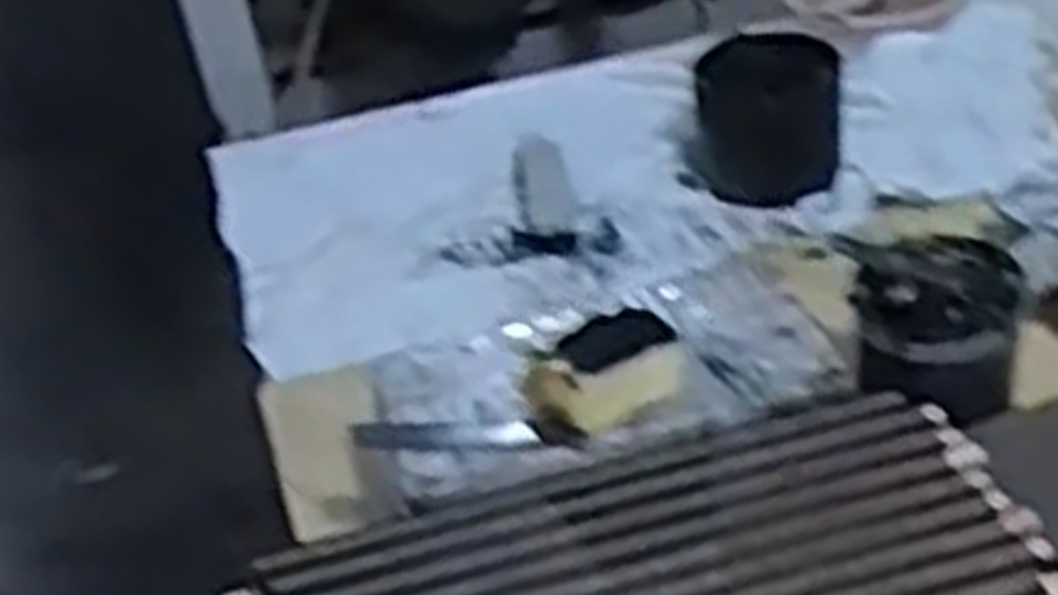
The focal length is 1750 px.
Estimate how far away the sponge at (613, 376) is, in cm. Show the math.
Opposite edges: (526, 403), (683, 347)
Actual span: about 7.1 cm
Span in the image = sqrt((683 - 526)^2 + (403 - 347)^2) = 167 px
Distance = focal length * actual span / span in the image = 1750 * 7.1 / 167 = 74.4 cm
